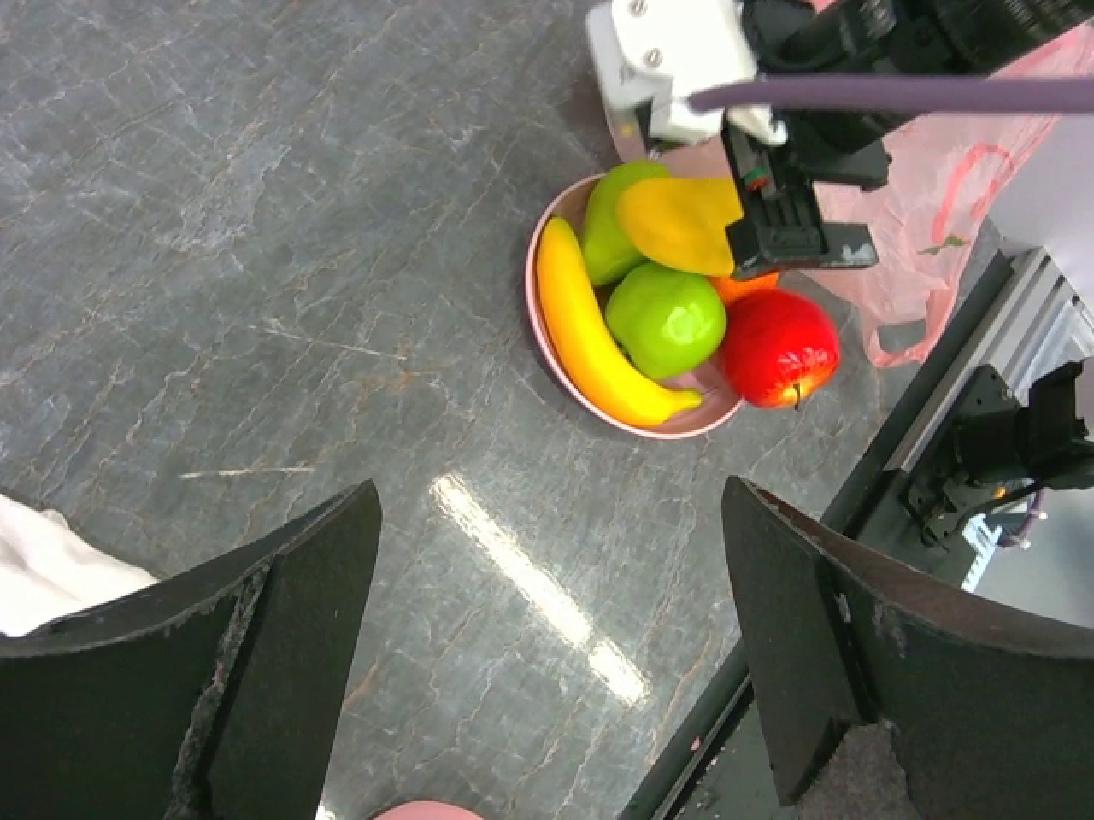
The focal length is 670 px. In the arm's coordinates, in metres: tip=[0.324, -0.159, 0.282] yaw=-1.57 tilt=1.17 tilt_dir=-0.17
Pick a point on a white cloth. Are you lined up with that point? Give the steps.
White cloth: at (55, 576)
Where the gripper would land if lowered vertically: (382, 553)
Gap right in the picture ≈ -0.153 m
Gap up in the picture ≈ -0.016 m
Picture right, in the arm's axes = (cos(yaw), sin(yaw)) = (cos(-1.57), sin(-1.57)) = (0.001, -1.000)
Picture up, in the arm's axes = (-sin(yaw), cos(yaw)) = (1.000, 0.001)
Move = gap right * picture right + gap up * picture up = -0.153 * (0.001, -1.000) + (-0.016) * (1.000, 0.001) = (-0.016, 0.153) m
Target = tip + move = (0.324, -0.159) + (-0.016, 0.153) = (0.308, -0.006) m
Distance to move = sqrt((-0.016)^2 + 0.153^2) = 0.154 m
Lined up (within 0.02 m)? 0.154 >= 0.02, so no
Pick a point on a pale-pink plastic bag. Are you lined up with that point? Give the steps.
Pale-pink plastic bag: at (954, 161)
Where the gripper would land if lowered vertically: (382, 553)
Gap right in the picture ≈ 0.330 m
Gap up in the picture ≈ 0.251 m
Picture right, in the arm's axes = (cos(yaw), sin(yaw)) = (cos(-1.57), sin(-1.57)) = (0.001, -1.000)
Picture up, in the arm's axes = (-sin(yaw), cos(yaw)) = (1.000, 0.001)
Move = gap right * picture right + gap up * picture up = 0.330 * (0.001, -1.000) + 0.251 * (1.000, 0.001) = (0.251, -0.330) m
Target = tip + move = (0.324, -0.159) + (0.251, -0.330) = (0.575, -0.489) m
Distance to move = sqrt(0.251^2 + (-0.330)^2) = 0.415 m
Lined up (within 0.02 m)? 0.415 >= 0.02, so no
